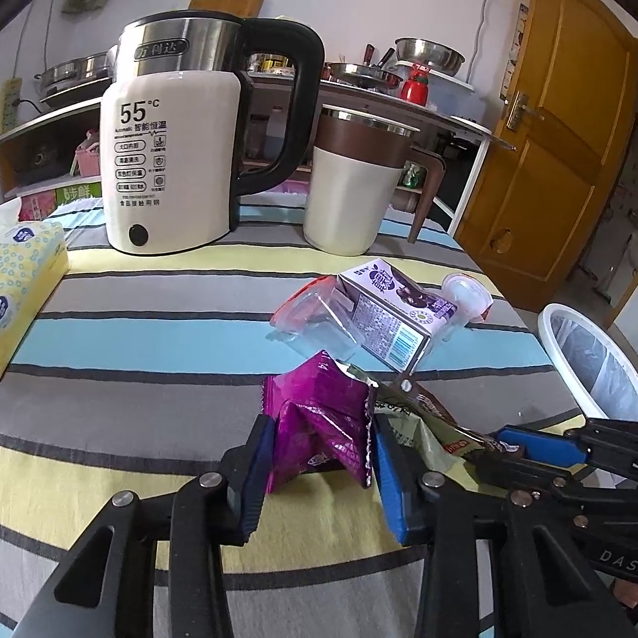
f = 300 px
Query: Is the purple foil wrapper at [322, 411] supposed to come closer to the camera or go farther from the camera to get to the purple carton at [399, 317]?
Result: farther
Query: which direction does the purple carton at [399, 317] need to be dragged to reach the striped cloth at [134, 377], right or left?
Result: left
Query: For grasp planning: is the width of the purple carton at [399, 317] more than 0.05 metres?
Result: Yep.
